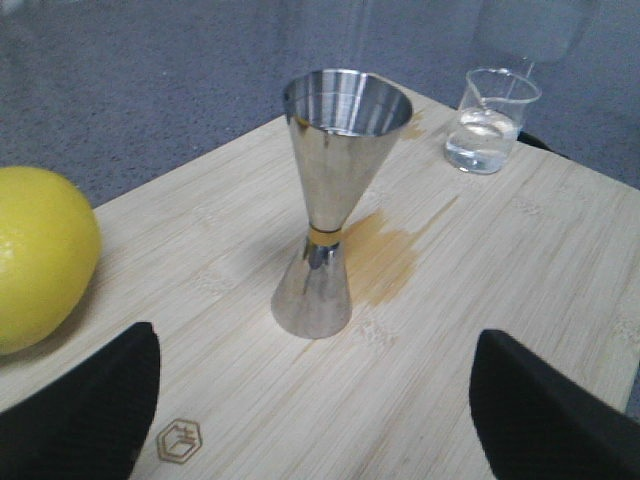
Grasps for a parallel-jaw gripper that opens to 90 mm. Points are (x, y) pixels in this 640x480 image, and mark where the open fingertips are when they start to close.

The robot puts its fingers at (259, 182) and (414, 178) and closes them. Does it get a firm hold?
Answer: Yes

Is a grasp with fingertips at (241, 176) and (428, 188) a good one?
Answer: Yes

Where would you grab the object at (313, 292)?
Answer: [[248, 152], [423, 181]]

